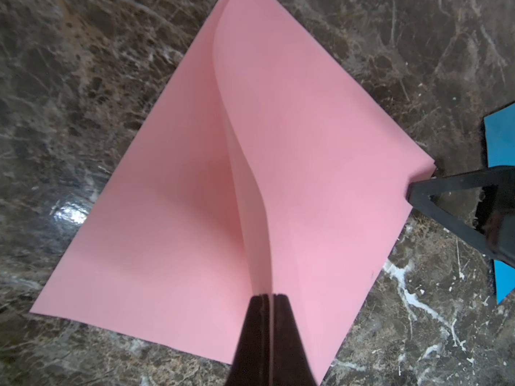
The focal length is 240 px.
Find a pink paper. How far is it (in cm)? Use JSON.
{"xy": [281, 220], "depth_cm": 15.7}
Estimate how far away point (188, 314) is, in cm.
14.5
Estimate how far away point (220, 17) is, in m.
0.128
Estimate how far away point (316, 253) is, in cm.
17.0
